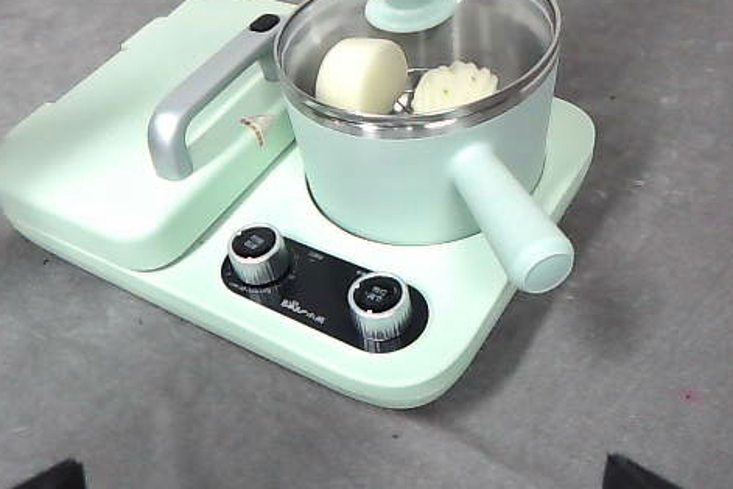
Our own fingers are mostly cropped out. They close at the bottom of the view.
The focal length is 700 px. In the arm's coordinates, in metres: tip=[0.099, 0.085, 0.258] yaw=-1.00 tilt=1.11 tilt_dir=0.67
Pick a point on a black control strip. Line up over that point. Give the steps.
Black control strip: pixel (313, 309)
Going straight down, the gripper lands: below the image
Error right in the image ≈ -0.051 m
Error up in the image ≈ 0.205 m
Image right, in the arm's axes = (cos(yaw), sin(yaw)) = (cos(-1.00), sin(-1.00)) = (0.540, -0.841)
Image up, in the arm's axes = (-sin(yaw), cos(yaw)) = (0.841, 0.540)
Move = error right * image right + error up * image up = -0.051 * (0.540, -0.841) + 0.205 * (0.841, 0.540) = (0.145, 0.154) m
Target = tip + move = (0.099, 0.085) + (0.145, 0.154) = (0.244, 0.239) m
Length of the move = sqrt(0.145^2 + 0.154^2) = 0.212 m
Lined up already (within 0.02 m)? 0.212 >= 0.02, so no
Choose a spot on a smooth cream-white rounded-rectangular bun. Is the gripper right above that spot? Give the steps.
Smooth cream-white rounded-rectangular bun: pixel (361, 75)
Going straight down, the gripper lands: below the image
Error right in the image ≈ -0.009 m
Error up in the image ≈ 0.317 m
Image right, in the arm's axes = (cos(yaw), sin(yaw)) = (cos(-1.00), sin(-1.00)) = (0.540, -0.841)
Image up, in the arm's axes = (-sin(yaw), cos(yaw)) = (0.841, 0.540)
Move = error right * image right + error up * image up = -0.009 * (0.540, -0.841) + 0.317 * (0.841, 0.540) = (0.262, 0.179) m
Target = tip + move = (0.099, 0.085) + (0.262, 0.179) = (0.361, 0.264) m
Length of the move = sqrt(0.262^2 + 0.179^2) = 0.317 m
Lined up (within 0.02 m)? 0.317 >= 0.02, so no
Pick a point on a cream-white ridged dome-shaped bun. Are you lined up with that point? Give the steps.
Cream-white ridged dome-shaped bun: pixel (456, 87)
Going straight down, the gripper lands: below the image
Error right in the image ≈ 0.043 m
Error up in the image ≈ 0.299 m
Image right, in the arm's axes = (cos(yaw), sin(yaw)) = (cos(-1.00), sin(-1.00)) = (0.540, -0.841)
Image up, in the arm's axes = (-sin(yaw), cos(yaw)) = (0.841, 0.540)
Move = error right * image right + error up * image up = 0.043 * (0.540, -0.841) + 0.299 * (0.841, 0.540) = (0.275, 0.125) m
Target = tip + move = (0.099, 0.085) + (0.275, 0.125) = (0.374, 0.210) m
Length of the move = sqrt(0.275^2 + 0.125^2) = 0.302 m
Lined up (within 0.02 m)? 0.302 >= 0.02, so no
